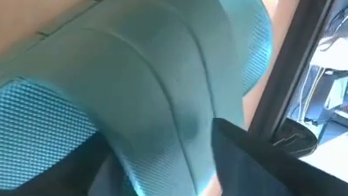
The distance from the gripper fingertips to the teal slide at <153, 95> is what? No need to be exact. 0.02m
